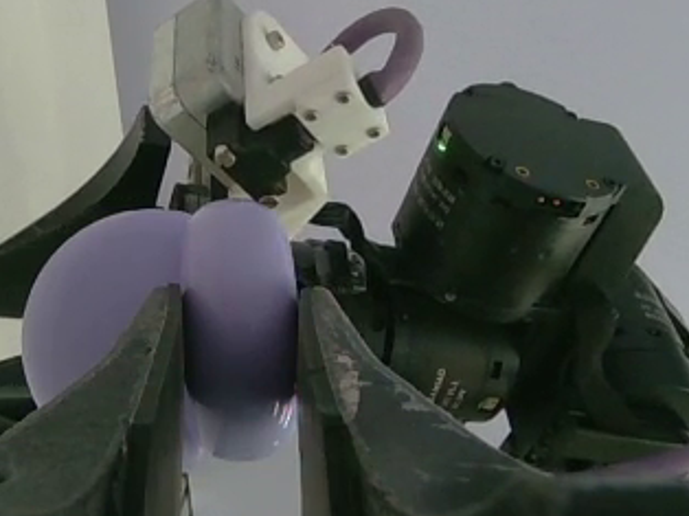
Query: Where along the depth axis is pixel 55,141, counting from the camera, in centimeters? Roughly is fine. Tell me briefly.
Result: The scene depth at pixel 55,141 is 54 cm.
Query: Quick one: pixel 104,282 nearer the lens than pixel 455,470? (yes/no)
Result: no
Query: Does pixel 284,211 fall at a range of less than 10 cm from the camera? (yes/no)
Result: no
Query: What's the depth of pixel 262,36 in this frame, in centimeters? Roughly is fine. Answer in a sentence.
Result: From where the picture was taken, pixel 262,36 is about 22 cm away.
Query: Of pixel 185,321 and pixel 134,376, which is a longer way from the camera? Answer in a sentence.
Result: Measured from the camera, the farther of pixel 185,321 and pixel 134,376 is pixel 185,321.
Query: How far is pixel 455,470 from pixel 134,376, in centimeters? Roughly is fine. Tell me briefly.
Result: The straight-line distance between pixel 455,470 and pixel 134,376 is 4 cm.
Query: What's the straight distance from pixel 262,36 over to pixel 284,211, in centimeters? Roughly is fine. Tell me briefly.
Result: The Euclidean distance from pixel 262,36 to pixel 284,211 measures 5 cm.
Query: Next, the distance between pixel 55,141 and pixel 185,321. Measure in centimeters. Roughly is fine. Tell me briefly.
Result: Between pixel 55,141 and pixel 185,321, the distance is 44 cm.
